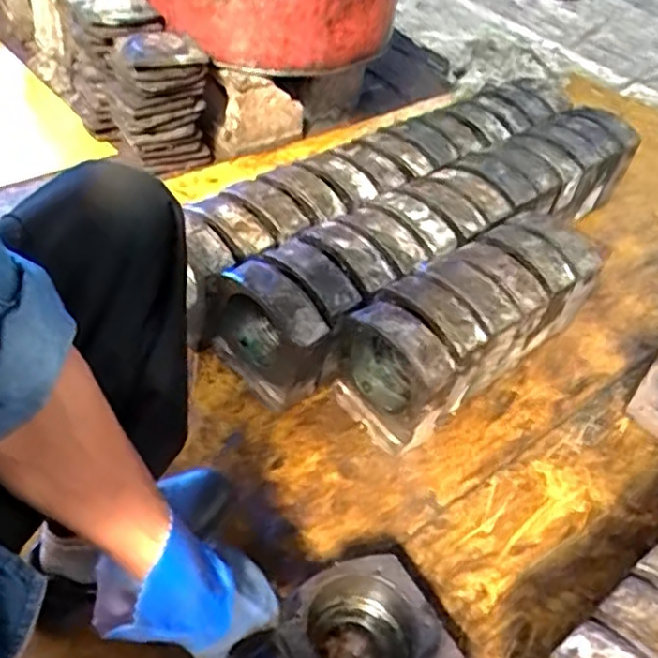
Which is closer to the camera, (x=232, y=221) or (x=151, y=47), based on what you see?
(x=232, y=221)

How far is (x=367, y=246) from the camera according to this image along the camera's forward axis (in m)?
1.010

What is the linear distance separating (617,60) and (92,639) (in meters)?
1.402

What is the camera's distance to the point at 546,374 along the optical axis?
3.829 ft

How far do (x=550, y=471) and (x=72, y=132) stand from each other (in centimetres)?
126.5

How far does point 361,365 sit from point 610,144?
20.73 inches

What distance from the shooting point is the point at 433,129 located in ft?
4.012

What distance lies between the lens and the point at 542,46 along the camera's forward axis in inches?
59.75

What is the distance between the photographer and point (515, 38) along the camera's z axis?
5.210 feet

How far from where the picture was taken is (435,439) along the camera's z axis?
3.419 ft

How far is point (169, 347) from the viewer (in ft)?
1.971

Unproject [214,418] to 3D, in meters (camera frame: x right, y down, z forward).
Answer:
(-0.170, 0.133, 1.006)

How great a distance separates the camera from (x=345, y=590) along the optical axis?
2.708 feet

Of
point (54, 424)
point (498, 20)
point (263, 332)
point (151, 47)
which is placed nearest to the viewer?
point (54, 424)

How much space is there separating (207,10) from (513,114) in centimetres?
59.8

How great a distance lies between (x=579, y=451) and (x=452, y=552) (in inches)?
11.05

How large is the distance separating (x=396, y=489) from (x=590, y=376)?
0.401 metres

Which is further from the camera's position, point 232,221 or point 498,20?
point 498,20

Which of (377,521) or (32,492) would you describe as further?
(377,521)

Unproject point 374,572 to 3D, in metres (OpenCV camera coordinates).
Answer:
(0.052, 0.281, 0.799)

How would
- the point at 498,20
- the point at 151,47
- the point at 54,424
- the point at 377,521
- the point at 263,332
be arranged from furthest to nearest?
the point at 498,20
the point at 151,47
the point at 263,332
the point at 377,521
the point at 54,424

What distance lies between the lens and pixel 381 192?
3.694ft

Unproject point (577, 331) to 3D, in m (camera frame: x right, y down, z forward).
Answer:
(0.433, 0.004, 1.227)
